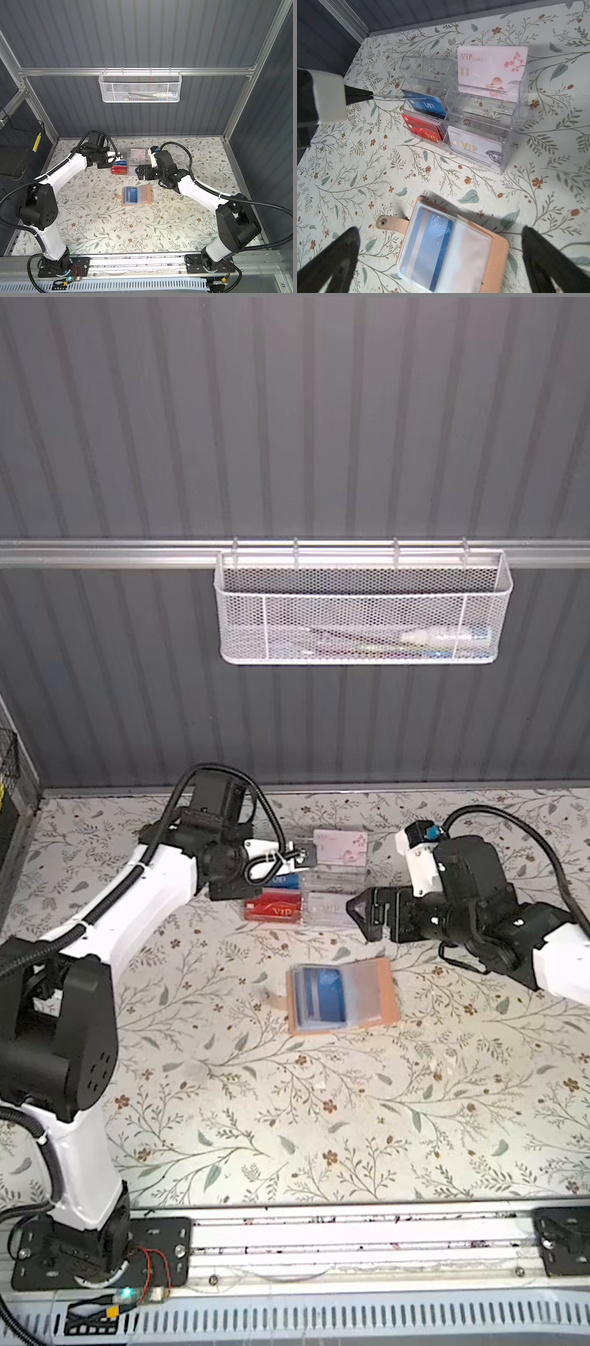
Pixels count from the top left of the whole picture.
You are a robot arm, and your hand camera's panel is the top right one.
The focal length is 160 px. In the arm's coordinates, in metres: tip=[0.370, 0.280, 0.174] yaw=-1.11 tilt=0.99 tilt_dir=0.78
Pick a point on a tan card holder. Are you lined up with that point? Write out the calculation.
Tan card holder: at (496, 258)
Spot straight below the gripper: (486, 231)
Error right in the image ≈ 0.009 m
Error up in the image ≈ -0.027 m
Image right, in the arm's axes = (cos(yaw), sin(yaw)) = (cos(-1.11), sin(-1.11)) = (0.445, -0.896)
Image up, in the arm's axes = (-sin(yaw), cos(yaw)) = (0.896, 0.445)
Move = error right * image right + error up * image up = 0.009 * (0.445, -0.896) + (-0.027) * (0.896, 0.445) = (-0.020, -0.020) m
Target = tip + move = (0.370, 0.280) + (-0.020, -0.020) = (0.350, 0.260) m
Distance to move = sqrt((-0.020)^2 + (-0.020)^2) = 0.028 m
Lined up (within 0.02 m)? 0.028 >= 0.02, so no
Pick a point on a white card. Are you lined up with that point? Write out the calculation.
White card: at (474, 147)
Spot straight below the gripper: (486, 231)
Error right in the image ≈ -0.002 m
Error up in the image ≈ 0.104 m
Image right, in the arm's axes = (cos(yaw), sin(yaw)) = (cos(-1.11), sin(-1.11)) = (0.445, -0.896)
Image up, in the arm's axes = (-sin(yaw), cos(yaw)) = (0.896, 0.445)
Move = error right * image right + error up * image up = -0.002 * (0.445, -0.896) + 0.104 * (0.896, 0.445) = (0.092, 0.048) m
Target = tip + move = (0.370, 0.280) + (0.092, 0.048) = (0.462, 0.328) m
Distance to move = sqrt(0.092^2 + 0.048^2) = 0.104 m
Lined up (within 0.02 m)? 0.104 >= 0.02, so no
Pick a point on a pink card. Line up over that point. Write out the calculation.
Pink card: at (492, 65)
Spot straight below the gripper: (486, 231)
Error right in the image ≈ 0.043 m
Error up in the image ≈ 0.168 m
Image right, in the arm's axes = (cos(yaw), sin(yaw)) = (cos(-1.11), sin(-1.11)) = (0.445, -0.896)
Image up, in the arm's axes = (-sin(yaw), cos(yaw)) = (0.896, 0.445)
Move = error right * image right + error up * image up = 0.043 * (0.445, -0.896) + 0.168 * (0.896, 0.445) = (0.170, 0.036) m
Target = tip + move = (0.370, 0.280) + (0.170, 0.036) = (0.540, 0.316) m
Distance to move = sqrt(0.170^2 + 0.036^2) = 0.174 m
Lined up to begin with (within 0.02 m)? 0.174 >= 0.02, so no
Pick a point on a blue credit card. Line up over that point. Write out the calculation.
Blue credit card: at (430, 243)
Spot straight below the gripper: (486, 231)
Error right in the image ≈ -0.081 m
Error up in the image ≈ -0.015 m
Image right, in the arm's axes = (cos(yaw), sin(yaw)) = (cos(-1.11), sin(-1.11)) = (0.445, -0.896)
Image up, in the arm's axes = (-sin(yaw), cos(yaw)) = (0.896, 0.445)
Move = error right * image right + error up * image up = -0.081 * (0.445, -0.896) + (-0.015) * (0.896, 0.445) = (-0.049, 0.066) m
Target = tip + move = (0.370, 0.280) + (-0.049, 0.066) = (0.321, 0.346) m
Distance to move = sqrt((-0.049)^2 + 0.066^2) = 0.082 m
Lined up to begin with (within 0.02 m)? 0.082 >= 0.02, so no
